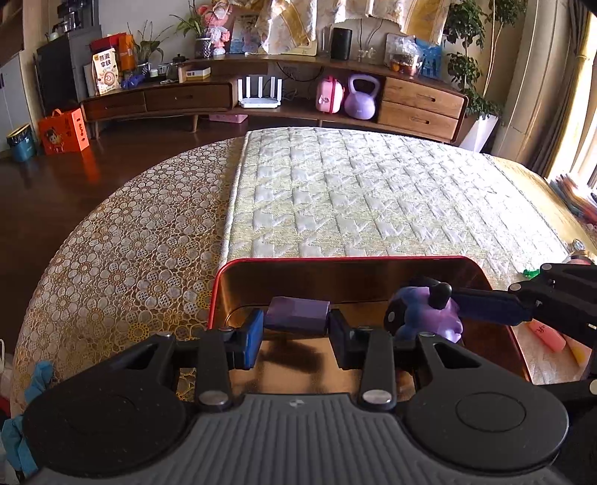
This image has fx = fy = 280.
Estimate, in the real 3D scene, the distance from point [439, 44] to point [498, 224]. Approximately 148.8 cm.
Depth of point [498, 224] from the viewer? About 31.7 cm.
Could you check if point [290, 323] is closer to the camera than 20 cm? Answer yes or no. Yes
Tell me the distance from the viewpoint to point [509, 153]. Looks like 135.7 cm.
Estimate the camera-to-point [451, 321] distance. Roughly 12.2 cm.
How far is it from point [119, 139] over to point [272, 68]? ~111.3 cm
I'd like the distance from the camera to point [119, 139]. 151.7 cm.
